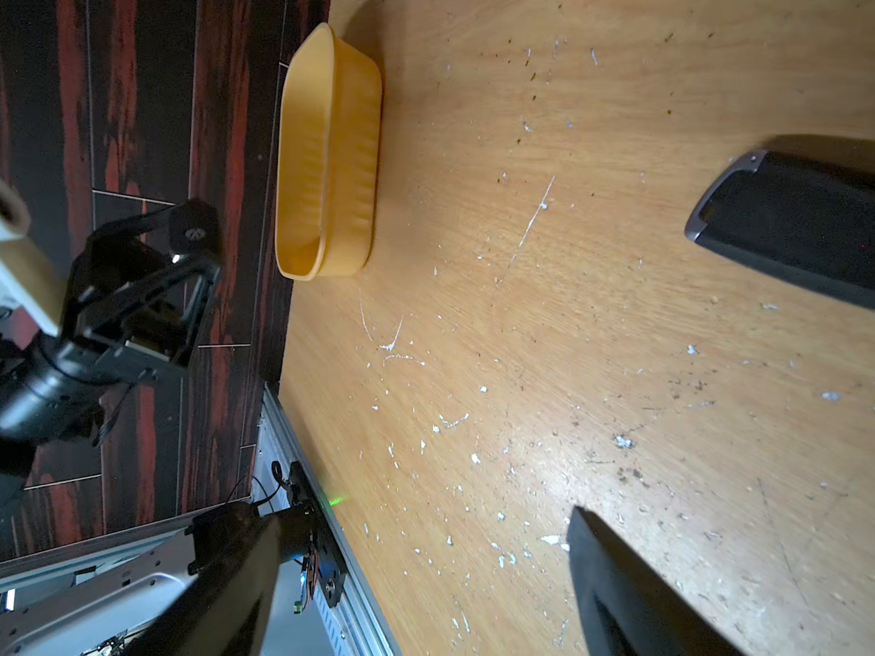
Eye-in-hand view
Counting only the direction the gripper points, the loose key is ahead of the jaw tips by 0.070 meters.
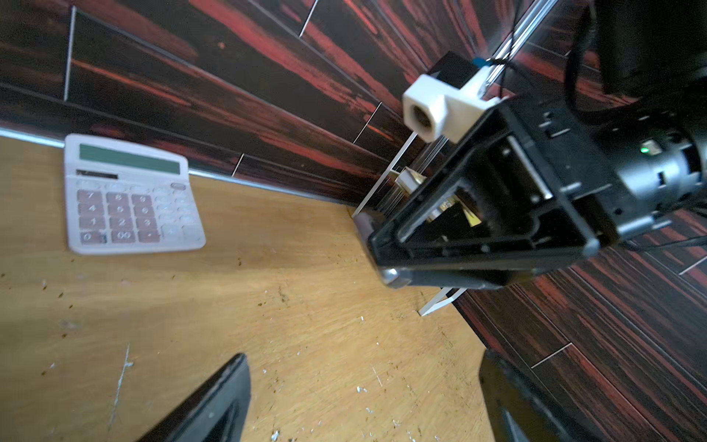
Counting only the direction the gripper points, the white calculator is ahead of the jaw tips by 0.220 meters.
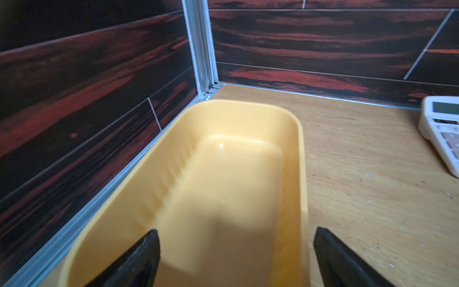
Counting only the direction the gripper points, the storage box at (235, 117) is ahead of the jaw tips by 0.185 meters.
